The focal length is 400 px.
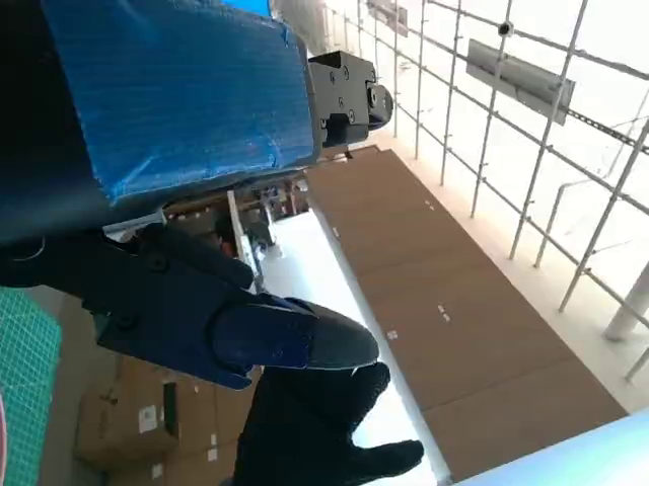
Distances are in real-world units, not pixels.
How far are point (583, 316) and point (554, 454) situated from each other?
6.091 feet

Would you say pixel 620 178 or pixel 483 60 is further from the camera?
pixel 483 60

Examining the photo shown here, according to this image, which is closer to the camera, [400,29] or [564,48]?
[564,48]

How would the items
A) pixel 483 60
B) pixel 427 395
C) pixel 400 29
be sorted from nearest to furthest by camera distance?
pixel 427 395 → pixel 483 60 → pixel 400 29

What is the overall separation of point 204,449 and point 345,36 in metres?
4.855

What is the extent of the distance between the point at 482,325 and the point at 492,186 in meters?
1.443

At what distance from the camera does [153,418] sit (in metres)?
2.102

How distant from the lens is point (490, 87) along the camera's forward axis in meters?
3.067

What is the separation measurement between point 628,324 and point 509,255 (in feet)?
2.847

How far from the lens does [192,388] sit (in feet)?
7.423

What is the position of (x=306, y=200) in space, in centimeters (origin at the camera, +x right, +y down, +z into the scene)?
(-14.9, -41.0, 367.2)

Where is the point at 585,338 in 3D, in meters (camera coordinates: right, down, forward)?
(1.642, 0.584, 2.461)

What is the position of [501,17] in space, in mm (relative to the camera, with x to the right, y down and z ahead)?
(1269, -1623, 2800)

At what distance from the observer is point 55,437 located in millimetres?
1861

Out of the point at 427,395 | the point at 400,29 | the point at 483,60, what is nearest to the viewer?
the point at 427,395

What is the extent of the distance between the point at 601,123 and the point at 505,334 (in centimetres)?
139.0

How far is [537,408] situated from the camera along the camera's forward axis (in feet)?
6.217

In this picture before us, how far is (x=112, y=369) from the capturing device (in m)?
2.348

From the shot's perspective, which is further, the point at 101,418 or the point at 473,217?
the point at 473,217

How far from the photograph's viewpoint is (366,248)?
2.877 metres

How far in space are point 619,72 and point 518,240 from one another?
1298 millimetres

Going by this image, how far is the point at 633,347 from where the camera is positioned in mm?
2370

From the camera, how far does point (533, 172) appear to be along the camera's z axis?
9.325 feet
